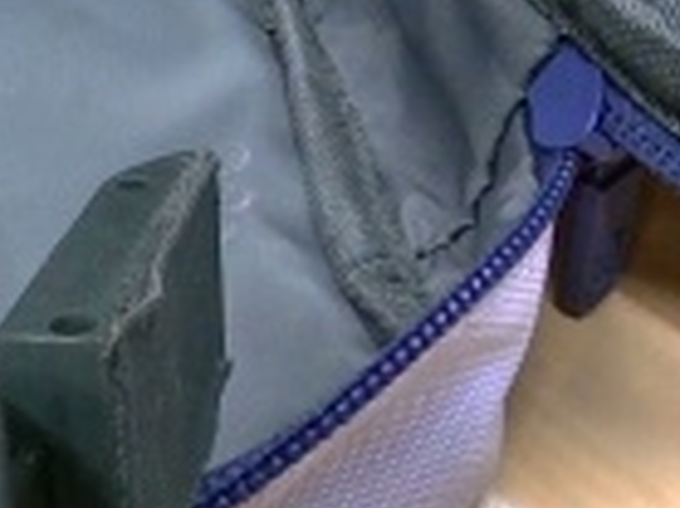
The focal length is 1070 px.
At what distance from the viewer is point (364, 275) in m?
0.165

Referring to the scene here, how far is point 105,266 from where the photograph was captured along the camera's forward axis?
0.081 meters

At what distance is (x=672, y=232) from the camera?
5.92 inches

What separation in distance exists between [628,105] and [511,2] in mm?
33

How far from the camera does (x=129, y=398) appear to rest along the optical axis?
0.072 meters

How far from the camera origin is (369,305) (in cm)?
16.2

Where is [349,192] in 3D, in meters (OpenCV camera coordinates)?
(0.002, -0.010, 0.173)

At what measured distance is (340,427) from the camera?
0.333 ft

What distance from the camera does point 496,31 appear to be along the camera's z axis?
0.521 ft

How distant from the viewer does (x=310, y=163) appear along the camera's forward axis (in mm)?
178

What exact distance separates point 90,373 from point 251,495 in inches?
1.29

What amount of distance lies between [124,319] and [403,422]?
0.131ft

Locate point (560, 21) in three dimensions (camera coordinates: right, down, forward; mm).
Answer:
(30, -32, 144)

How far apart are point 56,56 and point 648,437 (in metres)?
0.125

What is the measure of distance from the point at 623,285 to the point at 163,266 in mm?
81

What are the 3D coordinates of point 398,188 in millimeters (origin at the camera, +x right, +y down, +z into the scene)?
(10, -11, 172)

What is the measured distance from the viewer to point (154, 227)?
87mm
